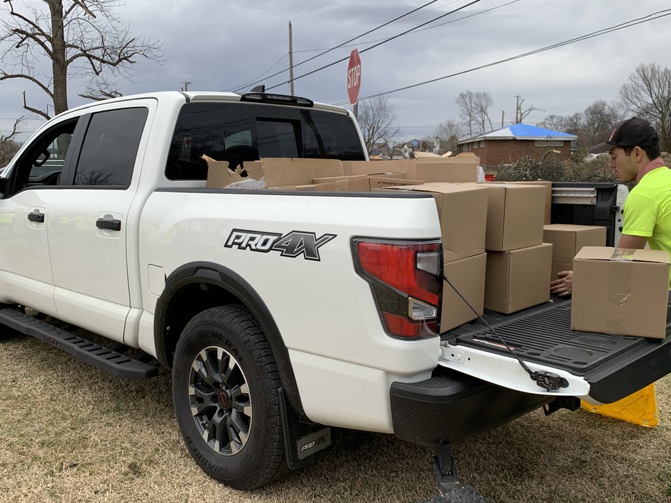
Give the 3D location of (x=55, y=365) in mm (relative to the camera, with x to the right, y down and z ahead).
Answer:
(-2385, 965, 5122)

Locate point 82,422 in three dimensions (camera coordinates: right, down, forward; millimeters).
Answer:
(-1685, 1137, 4008)

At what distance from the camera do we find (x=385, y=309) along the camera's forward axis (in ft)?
7.67

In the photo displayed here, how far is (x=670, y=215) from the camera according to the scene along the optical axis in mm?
2770

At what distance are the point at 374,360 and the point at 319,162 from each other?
1.63 metres

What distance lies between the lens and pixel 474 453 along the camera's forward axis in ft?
11.7

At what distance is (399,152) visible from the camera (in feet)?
132

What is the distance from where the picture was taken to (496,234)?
9.57 feet

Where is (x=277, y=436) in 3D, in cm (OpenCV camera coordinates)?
(-27, 86, 281)

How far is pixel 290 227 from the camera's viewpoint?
2.62 m

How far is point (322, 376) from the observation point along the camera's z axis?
256cm

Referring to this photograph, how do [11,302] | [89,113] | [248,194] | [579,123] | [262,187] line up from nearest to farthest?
[248,194] < [262,187] < [89,113] < [11,302] < [579,123]

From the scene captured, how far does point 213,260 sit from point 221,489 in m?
1.21

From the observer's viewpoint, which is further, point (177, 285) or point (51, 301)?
point (51, 301)

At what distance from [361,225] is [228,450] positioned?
60.2 inches

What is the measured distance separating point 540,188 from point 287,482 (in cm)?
204

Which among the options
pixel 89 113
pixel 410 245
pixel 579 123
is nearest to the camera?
pixel 410 245

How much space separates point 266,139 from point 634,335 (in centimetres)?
265

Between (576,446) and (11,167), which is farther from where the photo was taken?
(11,167)

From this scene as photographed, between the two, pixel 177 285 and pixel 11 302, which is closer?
pixel 177 285

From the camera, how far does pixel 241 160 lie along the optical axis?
4046mm

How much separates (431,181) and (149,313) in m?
1.82

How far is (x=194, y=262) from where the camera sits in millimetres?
3078
